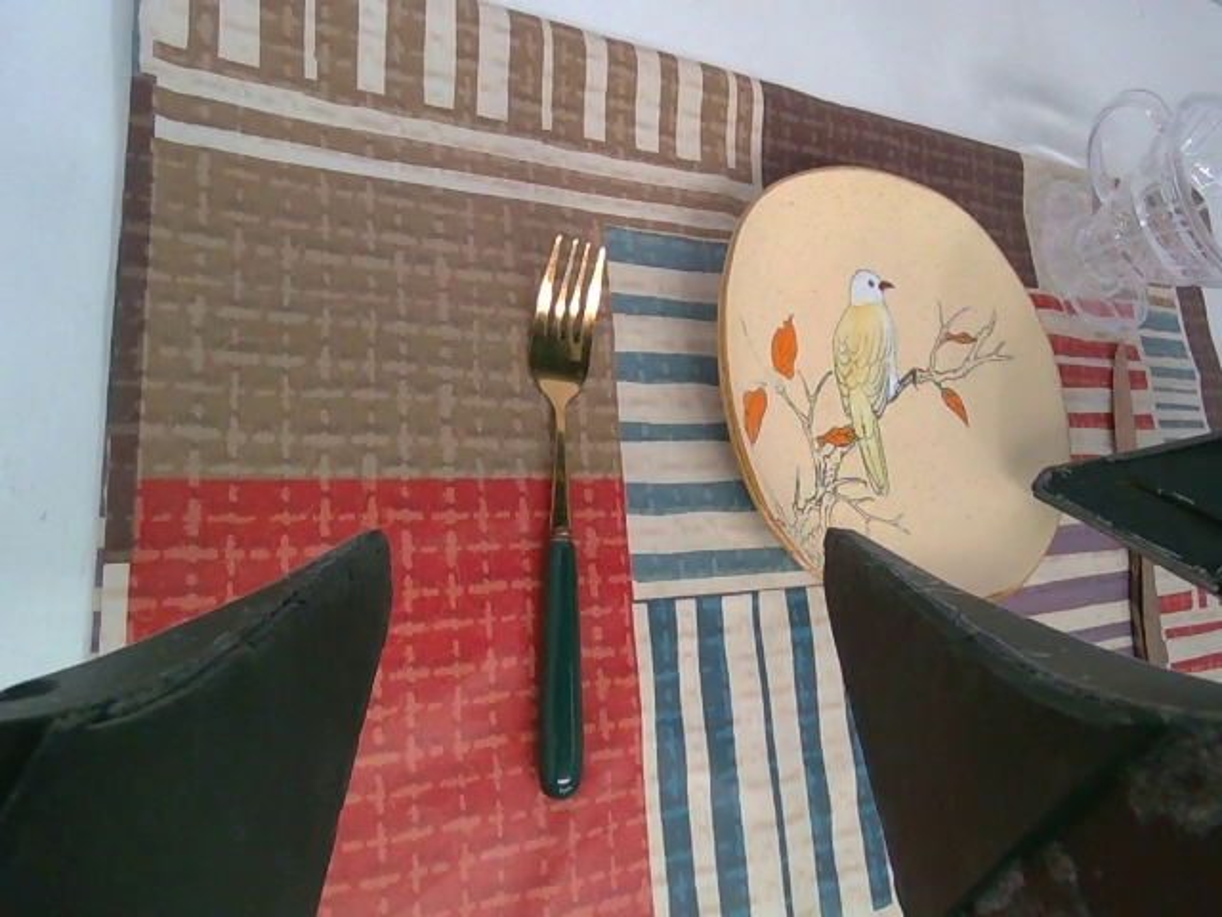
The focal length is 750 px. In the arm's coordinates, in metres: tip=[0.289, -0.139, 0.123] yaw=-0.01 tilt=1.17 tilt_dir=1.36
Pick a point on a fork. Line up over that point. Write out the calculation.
Fork: at (562, 329)
Where the gripper would land: (468, 591)
Error right in the picture ≈ 0.030 m
Error up in the picture ≈ 0.096 m
Picture right, in the arm's axes = (cos(yaw), sin(yaw)) = (cos(-0.01), sin(-0.01)) = (1.000, -0.010)
Picture up, in the arm's axes = (-sin(yaw), cos(yaw)) = (0.010, 1.000)
Move = error right × picture right + error up × picture up = 0.030 × (1.000, -0.010) + 0.096 × (0.010, 1.000) = (0.031, 0.096) m
Goal = tip + move = (0.289, -0.139) + (0.031, 0.096) = (0.320, -0.043) m
Distance to move = √(0.031² + 0.096²) = 0.101 m
Lined up already (within 0.02 m)? 0.101 ≥ 0.02, so no
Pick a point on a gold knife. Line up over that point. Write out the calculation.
Gold knife: at (1142, 597)
Where the gripper would land: (468, 591)
Error right in the picture ≈ 0.362 m
Error up in the picture ≈ 0.005 m
Picture right, in the arm's axes = (cos(yaw), sin(yaw)) = (cos(-0.01), sin(-0.01)) = (1.000, -0.010)
Picture up, in the arm's axes = (-sin(yaw), cos(yaw)) = (0.010, 1.000)
Move = error right × picture right + error up × picture up = 0.362 × (1.000, -0.010) + 0.005 × (0.010, 1.000) = (0.362, 0.001) m
Goal = tip + move = (0.289, -0.139) + (0.362, 0.001) = (0.651, -0.138) m
Distance to move = √(0.362² + 0.001²) = 0.362 m
Lined up already (within 0.02 m)? 0.362 ≥ 0.02, so no
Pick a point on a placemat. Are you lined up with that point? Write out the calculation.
Placemat: at (358, 172)
Where the gripper would land: (468, 591)
Error right in the picture ≈ -0.046 m
Error up in the picture ≈ 0.143 m
Picture right, in the arm's axes = (cos(yaw), sin(yaw)) = (cos(-0.01), sin(-0.01)) = (1.000, -0.010)
Picture up, in the arm's axes = (-sin(yaw), cos(yaw)) = (0.010, 1.000)
Move = error right × picture right + error up × picture up = -0.046 × (1.000, -0.010) + 0.143 × (0.010, 1.000) = (-0.045, 0.143) m
Goal = tip + move = (0.289, -0.139) + (-0.045, 0.143) = (0.244, 0.004) m
Distance to move = √((-0.045)² + 0.143²) = 0.150 m
Lined up (within 0.02 m)? 0.150 ≥ 0.02, so no
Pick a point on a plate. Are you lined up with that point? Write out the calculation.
Plate: at (892, 383)
Where the gripper would land: (468, 591)
Error right in the picture ≈ 0.188 m
Error up in the picture ≈ 0.097 m
Picture right, in the arm's axes = (cos(yaw), sin(yaw)) = (cos(-0.01), sin(-0.01)) = (1.000, -0.010)
Picture up, in the arm's axes = (-sin(yaw), cos(yaw)) = (0.010, 1.000)
Move = error right × picture right + error up × picture up = 0.188 × (1.000, -0.010) + 0.097 × (0.010, 1.000) = (0.189, 0.095) m
Goal = tip + move = (0.289, -0.139) + (0.189, 0.095) = (0.478, -0.044) m
Distance to move = √(0.189² + 0.095²) = 0.212 m
Lined up (within 0.02 m)? 0.212 ≥ 0.02, so no
